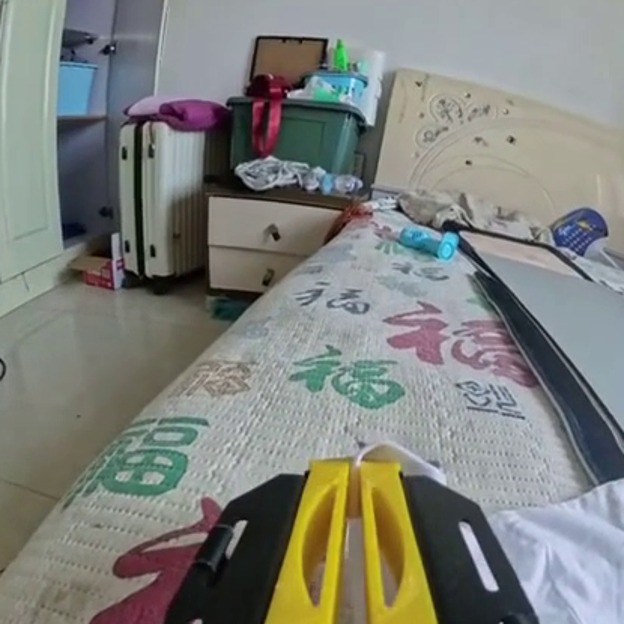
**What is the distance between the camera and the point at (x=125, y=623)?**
21 cm

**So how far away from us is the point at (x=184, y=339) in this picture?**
217 cm

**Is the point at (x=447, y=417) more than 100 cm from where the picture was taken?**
nope

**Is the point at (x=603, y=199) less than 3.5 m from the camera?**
yep

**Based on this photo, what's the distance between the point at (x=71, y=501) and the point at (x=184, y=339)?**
188 cm

